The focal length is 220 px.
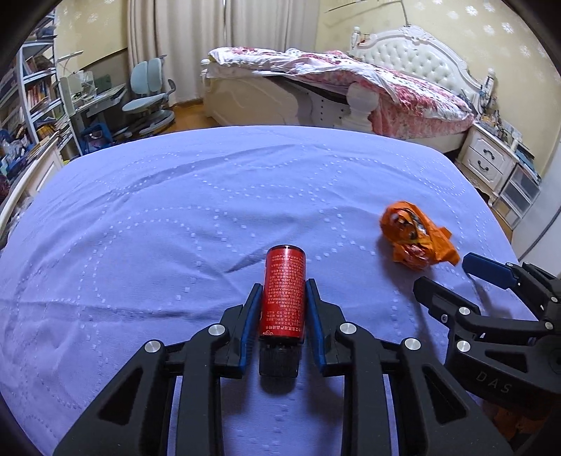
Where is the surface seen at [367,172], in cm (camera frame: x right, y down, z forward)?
(9.5, -7.0, 21.9)

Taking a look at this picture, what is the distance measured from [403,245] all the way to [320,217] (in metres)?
0.07

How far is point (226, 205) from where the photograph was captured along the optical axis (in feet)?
0.58

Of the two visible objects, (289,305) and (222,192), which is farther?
(222,192)

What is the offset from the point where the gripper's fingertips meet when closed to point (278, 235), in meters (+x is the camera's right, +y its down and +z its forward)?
(-0.002, -0.035, 0.027)

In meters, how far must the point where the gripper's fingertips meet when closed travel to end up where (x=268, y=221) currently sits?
0.06

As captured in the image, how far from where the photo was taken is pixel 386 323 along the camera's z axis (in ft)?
0.38

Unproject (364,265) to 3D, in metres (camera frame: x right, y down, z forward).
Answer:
(0.058, 0.021, 0.143)

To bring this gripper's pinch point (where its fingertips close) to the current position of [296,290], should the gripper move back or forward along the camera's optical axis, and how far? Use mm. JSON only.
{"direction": "back", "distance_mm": 24}

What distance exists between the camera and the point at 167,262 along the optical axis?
13.7cm

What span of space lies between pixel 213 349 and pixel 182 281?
75 mm

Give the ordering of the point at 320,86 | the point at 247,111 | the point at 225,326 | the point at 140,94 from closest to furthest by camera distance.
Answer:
the point at 225,326 → the point at 320,86 → the point at 247,111 → the point at 140,94

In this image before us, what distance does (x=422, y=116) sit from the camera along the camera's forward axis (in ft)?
2.14

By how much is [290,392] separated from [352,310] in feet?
0.20

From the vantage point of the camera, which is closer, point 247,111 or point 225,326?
point 225,326

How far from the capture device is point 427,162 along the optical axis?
253 millimetres

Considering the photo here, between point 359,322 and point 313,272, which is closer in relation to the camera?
point 359,322

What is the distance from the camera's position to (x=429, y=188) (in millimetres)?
210

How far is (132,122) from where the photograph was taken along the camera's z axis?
1.75 meters

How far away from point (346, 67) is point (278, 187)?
50.0cm

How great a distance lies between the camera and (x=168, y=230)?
156 millimetres

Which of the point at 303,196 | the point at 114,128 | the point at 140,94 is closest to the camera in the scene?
the point at 303,196

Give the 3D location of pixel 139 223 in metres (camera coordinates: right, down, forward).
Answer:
(-0.126, -0.011, 0.160)

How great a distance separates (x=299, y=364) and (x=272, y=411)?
0.03 metres

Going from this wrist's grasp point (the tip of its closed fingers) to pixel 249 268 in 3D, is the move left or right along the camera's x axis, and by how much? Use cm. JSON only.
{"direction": "left", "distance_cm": 2.1}

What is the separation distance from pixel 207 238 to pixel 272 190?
0.239 ft

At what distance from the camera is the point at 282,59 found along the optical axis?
0.66 m
